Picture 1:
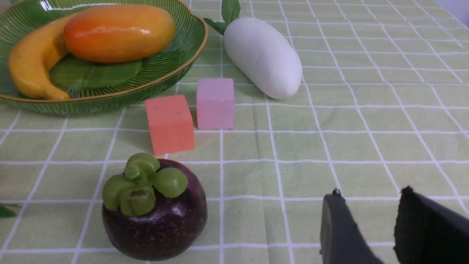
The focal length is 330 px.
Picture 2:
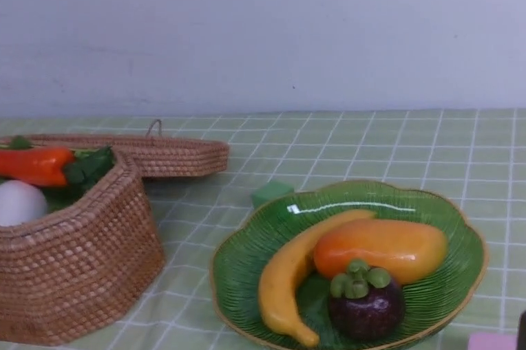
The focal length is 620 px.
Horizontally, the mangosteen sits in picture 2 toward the right.
